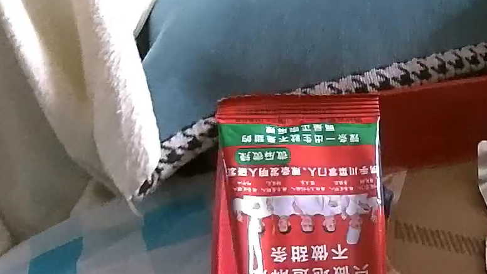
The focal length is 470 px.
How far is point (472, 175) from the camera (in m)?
0.340
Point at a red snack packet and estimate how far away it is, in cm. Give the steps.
Position in the image: (312, 251)
Opposite edges: (234, 267), (385, 254)
Size in pixels = √((385 − 234)² + (267 − 254)²) = 152 px
True size ≈ 5.0 cm
Distance from the camera = focal length × true size ÷ size in pixels = 470 × 5.0 ÷ 152 = 15.5 cm
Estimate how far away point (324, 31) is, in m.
0.306
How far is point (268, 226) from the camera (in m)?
0.152
